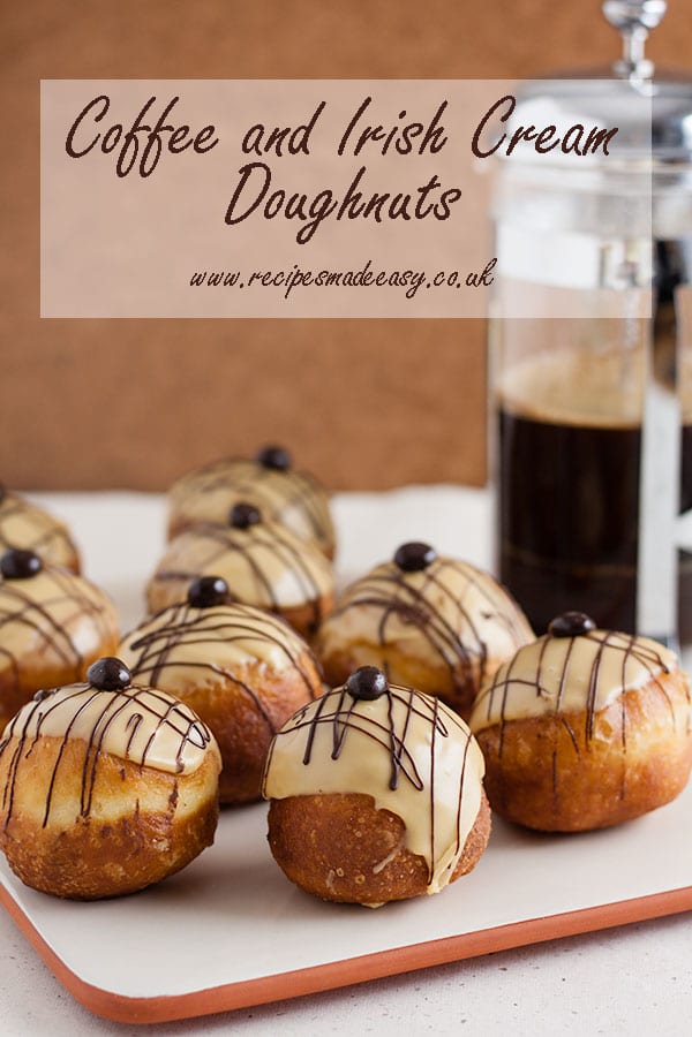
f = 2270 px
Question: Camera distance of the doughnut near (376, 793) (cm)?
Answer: 69.4 cm

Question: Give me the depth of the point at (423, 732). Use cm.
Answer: 70.8 cm

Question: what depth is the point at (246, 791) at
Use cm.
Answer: 78.1 cm

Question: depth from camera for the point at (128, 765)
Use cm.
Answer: 70.6 cm

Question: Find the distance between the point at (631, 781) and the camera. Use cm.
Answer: 74.8 cm

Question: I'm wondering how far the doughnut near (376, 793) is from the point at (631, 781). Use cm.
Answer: 10.0 cm

